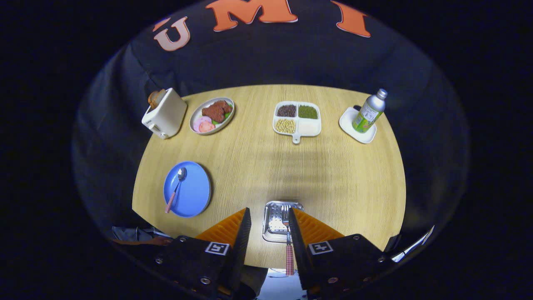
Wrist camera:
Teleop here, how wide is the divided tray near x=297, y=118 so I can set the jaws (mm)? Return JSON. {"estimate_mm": 154}
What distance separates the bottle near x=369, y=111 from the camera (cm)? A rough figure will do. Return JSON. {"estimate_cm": 28}
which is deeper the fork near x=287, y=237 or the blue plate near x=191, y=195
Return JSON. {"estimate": "blue plate"}
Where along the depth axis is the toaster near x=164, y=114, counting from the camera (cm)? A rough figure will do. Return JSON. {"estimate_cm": 39}
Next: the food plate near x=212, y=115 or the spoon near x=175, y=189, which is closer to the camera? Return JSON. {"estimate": "spoon"}
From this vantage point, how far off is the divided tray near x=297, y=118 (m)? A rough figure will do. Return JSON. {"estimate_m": 0.42}
